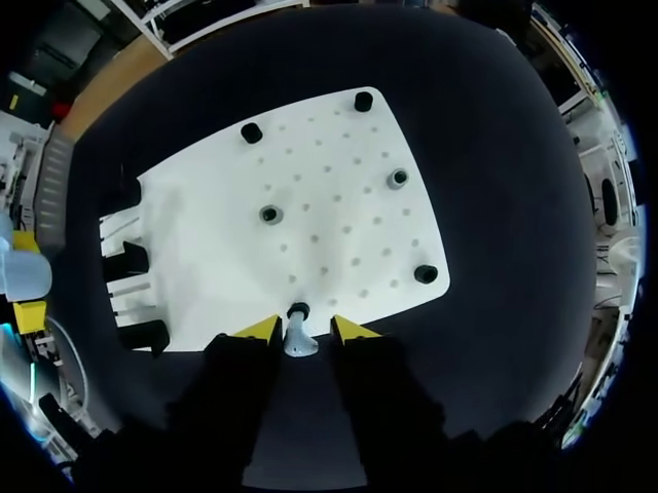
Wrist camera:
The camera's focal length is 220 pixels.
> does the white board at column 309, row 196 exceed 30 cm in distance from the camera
no
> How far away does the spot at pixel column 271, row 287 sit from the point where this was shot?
Roughly 13.2 cm.
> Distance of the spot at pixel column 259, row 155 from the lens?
It's roughly 13.8 cm from the lens.
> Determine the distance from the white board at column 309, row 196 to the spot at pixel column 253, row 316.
I get 8.6 cm.
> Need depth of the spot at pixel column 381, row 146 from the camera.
It's about 13.2 cm away.
